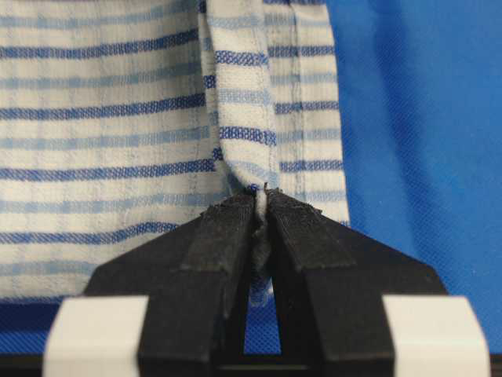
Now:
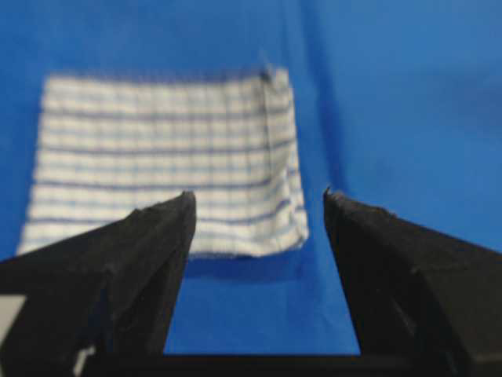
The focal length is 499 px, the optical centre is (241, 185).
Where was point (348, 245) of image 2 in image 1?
on the gripper
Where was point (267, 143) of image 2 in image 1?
[296, 105]
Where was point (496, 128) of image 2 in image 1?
out of view
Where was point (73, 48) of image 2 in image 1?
out of view
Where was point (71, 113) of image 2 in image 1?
out of view
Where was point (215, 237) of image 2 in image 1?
hidden
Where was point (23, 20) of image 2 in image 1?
out of view
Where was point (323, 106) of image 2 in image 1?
[390, 42]
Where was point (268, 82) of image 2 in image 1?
out of view
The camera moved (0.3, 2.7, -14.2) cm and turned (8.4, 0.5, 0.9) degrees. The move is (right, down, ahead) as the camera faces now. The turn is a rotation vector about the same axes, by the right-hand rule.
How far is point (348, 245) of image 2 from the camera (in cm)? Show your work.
Same point in image 1: it moves with the camera, so can't triangulate
Estimated depth ≈ 12.8 cm
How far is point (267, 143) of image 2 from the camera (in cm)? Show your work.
Same point in image 1: (296, 105)
Lens distortion: small
Without the rotation = (296, 105) rotated by (-8.4, -0.5, -0.9) degrees = (290, 178)
Shift in y = 178 − 143 = 35 px
Pixels from centre = 178 − 185 = -7 px
Depth = (focal length × move down − pixels from centre × move ahead) ÷ shift = (499 × 2.7 − (-7) × (-14.2)) ÷ 35 = (1347.3 − 99.4) ÷ 35 = 1247.9 ÷ 35 = 35.7 cm
